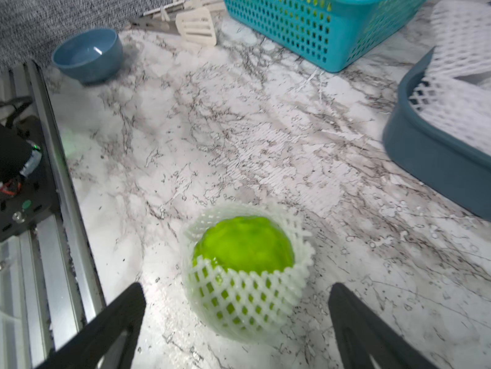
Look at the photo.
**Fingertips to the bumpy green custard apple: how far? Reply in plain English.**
4.0 cm.

